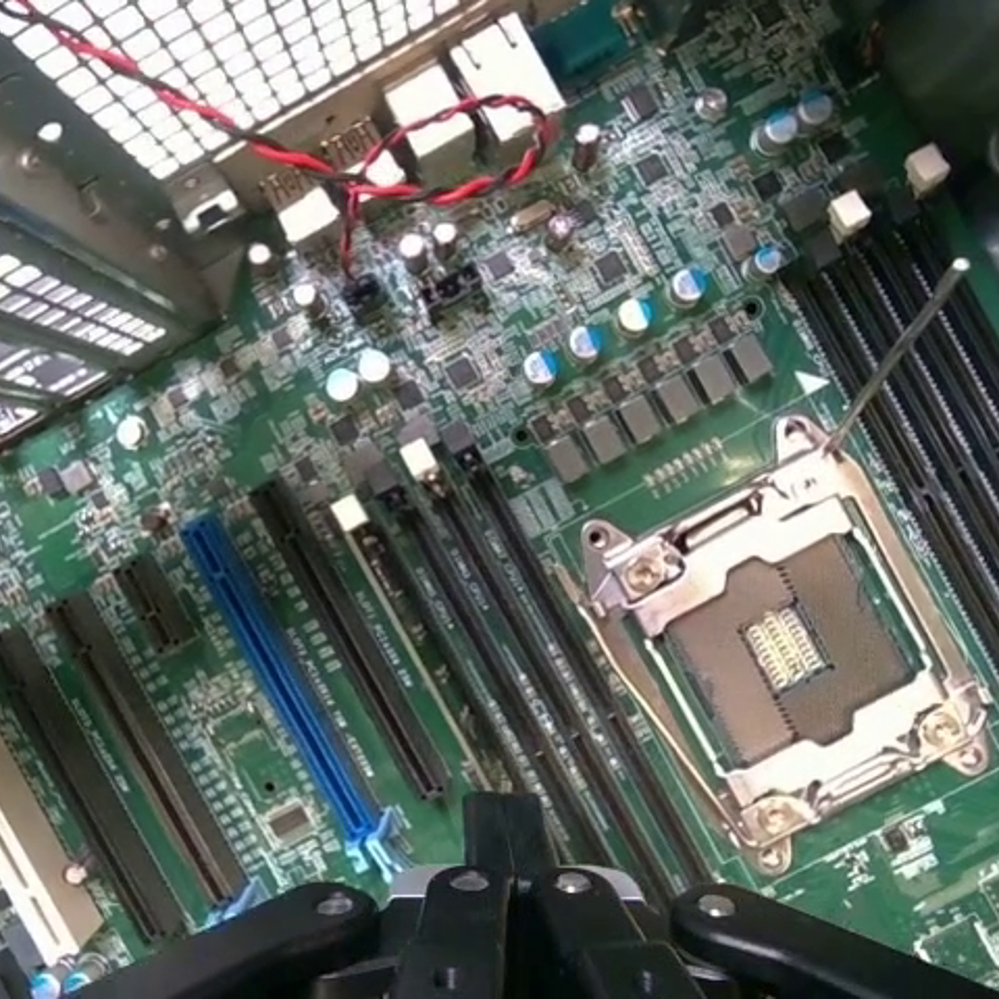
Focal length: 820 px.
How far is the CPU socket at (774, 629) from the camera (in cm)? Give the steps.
Actual size ≈ 8.3 cm
Endpoints: (709, 507), (863, 797)
Apparent size = √((863 − 709)² + (797 − 507)²) = 328 px
Distance = focal length × actual size ÷ apparent size = 820 × 8.3 ÷ 328 = 20.8 cm
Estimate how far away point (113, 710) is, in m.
0.22
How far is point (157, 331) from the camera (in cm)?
20.0
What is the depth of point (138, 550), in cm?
21.7
